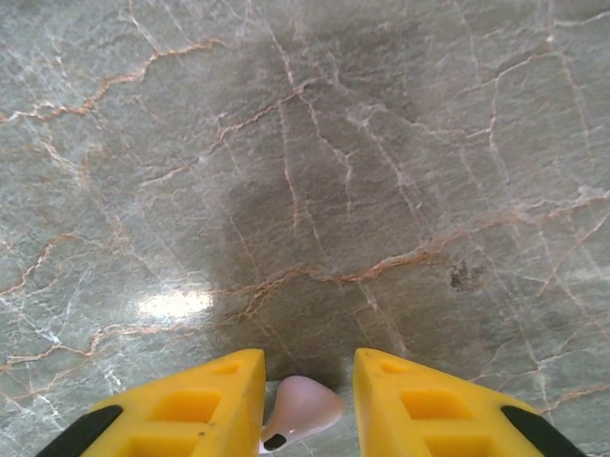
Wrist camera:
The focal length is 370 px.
Question: depth from camera for the grey marbled table at (305, 143)
Answer: Around 74 mm.

Question: Let me know the depth of the tiny pale pink stemmed earbud at (303, 408).
Answer: Somewhere near 88 mm.

Question: What's the distance to the spot at (564, 395) from the camera position?
Answer: 90 mm.

Question: How far back from the lens is the spot at (319, 76)?
Answer: That's 70 mm.

Question: Report the depth value at the spot at (133, 415).
Answer: 61 mm or so.

